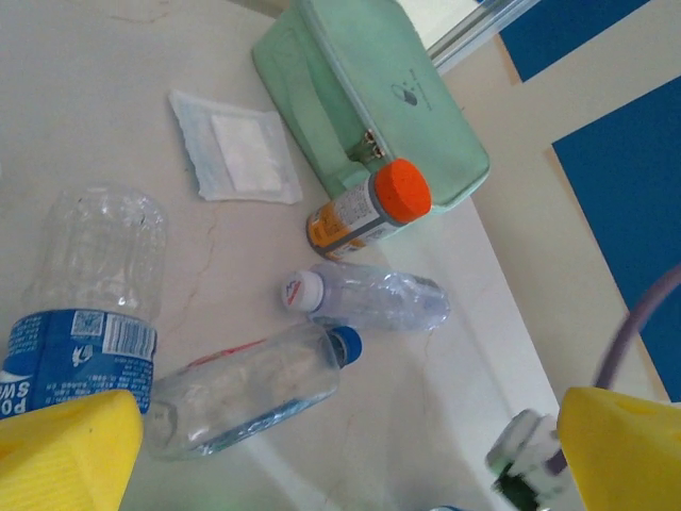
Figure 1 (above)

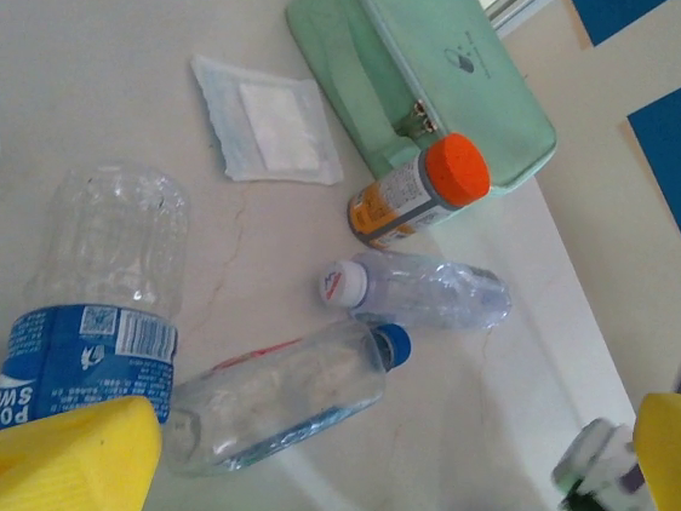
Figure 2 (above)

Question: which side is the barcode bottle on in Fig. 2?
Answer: left

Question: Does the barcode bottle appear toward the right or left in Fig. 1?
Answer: left

